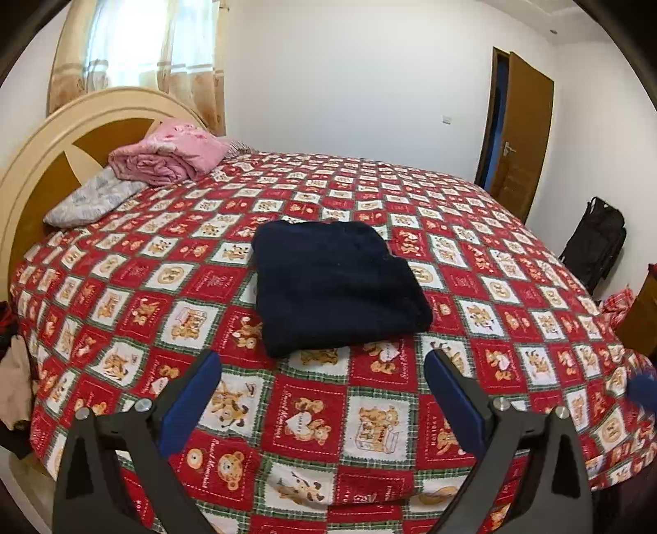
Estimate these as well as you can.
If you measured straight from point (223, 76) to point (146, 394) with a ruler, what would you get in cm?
221.0
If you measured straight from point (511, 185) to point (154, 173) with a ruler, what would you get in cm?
278.1
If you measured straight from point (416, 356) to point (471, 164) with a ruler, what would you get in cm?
256.6
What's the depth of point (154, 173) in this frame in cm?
82.4
